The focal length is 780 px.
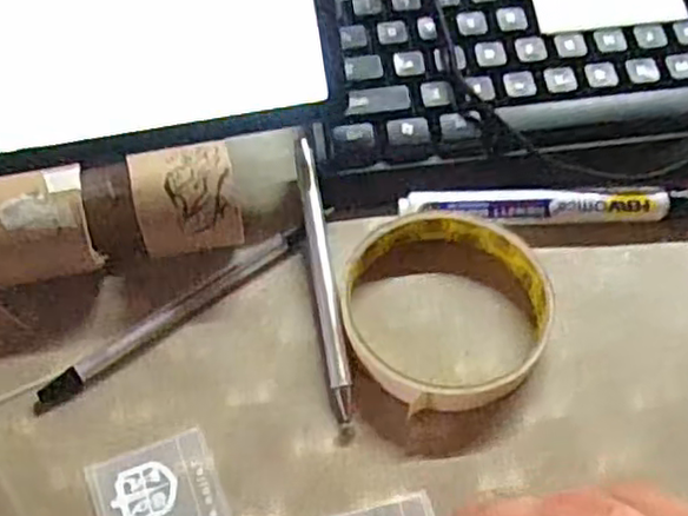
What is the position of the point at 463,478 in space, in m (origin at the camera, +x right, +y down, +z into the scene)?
(0.044, 0.082, 0.290)

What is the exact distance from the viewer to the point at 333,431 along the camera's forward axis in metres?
0.30

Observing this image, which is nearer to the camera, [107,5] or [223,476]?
[223,476]

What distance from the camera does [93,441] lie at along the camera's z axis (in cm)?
29.2

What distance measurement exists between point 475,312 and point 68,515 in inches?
6.89

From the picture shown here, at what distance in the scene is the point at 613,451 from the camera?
0.971 feet

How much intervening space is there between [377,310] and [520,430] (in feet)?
0.24

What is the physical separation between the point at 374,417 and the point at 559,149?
143mm

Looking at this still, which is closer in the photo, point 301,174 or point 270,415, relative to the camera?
point 270,415

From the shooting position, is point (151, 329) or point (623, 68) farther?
point (623, 68)

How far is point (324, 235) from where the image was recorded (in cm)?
33.1

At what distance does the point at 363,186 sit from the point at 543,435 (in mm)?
127

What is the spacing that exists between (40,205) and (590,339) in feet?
0.73

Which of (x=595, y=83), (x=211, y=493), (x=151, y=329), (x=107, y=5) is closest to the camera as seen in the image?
(x=211, y=493)

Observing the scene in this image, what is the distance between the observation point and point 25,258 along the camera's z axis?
293 mm

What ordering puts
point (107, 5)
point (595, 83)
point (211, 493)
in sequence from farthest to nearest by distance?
point (107, 5) > point (595, 83) > point (211, 493)

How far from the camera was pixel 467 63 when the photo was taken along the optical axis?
0.36 m

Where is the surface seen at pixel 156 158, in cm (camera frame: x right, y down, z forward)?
(-7.4, -3.9, 30.5)

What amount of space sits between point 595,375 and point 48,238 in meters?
0.22

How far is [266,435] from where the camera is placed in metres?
0.30

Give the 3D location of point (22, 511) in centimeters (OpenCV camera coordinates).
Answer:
(-11.4, 9.1, 27.8)

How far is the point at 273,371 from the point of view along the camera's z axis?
309 millimetres

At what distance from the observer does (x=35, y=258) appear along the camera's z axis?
29.4 centimetres
